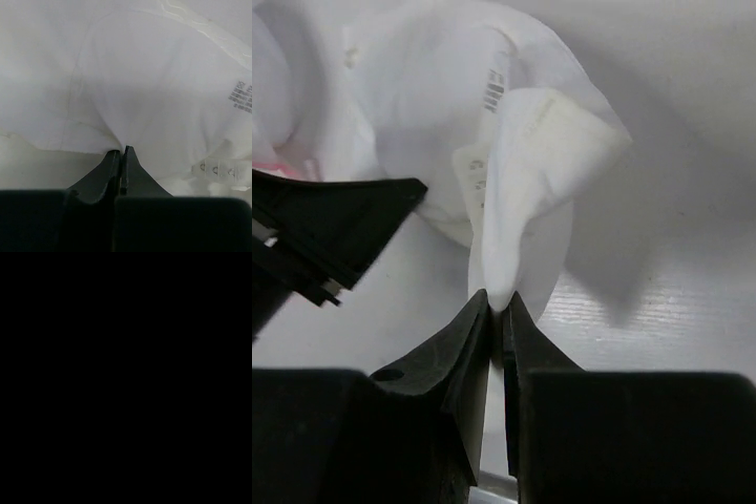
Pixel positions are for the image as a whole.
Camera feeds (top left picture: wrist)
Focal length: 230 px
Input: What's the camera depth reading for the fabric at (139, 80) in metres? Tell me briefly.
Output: The depth is 0.169 m.
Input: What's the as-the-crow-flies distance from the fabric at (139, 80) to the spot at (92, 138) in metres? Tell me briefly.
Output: Approximately 0.055 m.
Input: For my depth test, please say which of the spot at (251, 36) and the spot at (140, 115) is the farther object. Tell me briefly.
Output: It's the spot at (251, 36).
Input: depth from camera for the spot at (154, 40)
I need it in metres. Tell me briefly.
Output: 0.171 m from the camera.
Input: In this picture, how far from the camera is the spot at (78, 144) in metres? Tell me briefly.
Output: 0.164 m or so.
